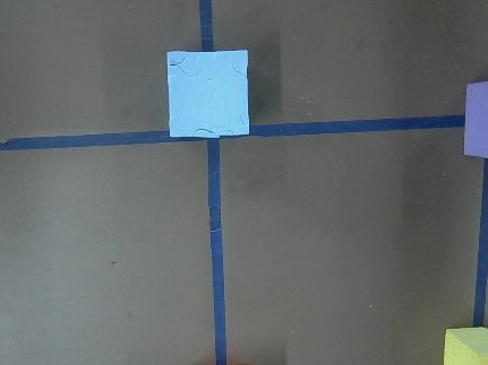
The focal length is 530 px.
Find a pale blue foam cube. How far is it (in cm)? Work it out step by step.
Pixel: (208, 80)
Opposite edges: (207, 53), (209, 137)
Span in pixels = √((209 − 207)² + (137 − 53)²) = 84 px
Actual span ≈ 6.0 cm
Depth = focal length × actual span / span in pixels = 530 × 6.0 / 84 = 37.9 cm
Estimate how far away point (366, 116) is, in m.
0.44
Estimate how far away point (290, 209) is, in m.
0.46
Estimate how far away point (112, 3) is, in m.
0.43
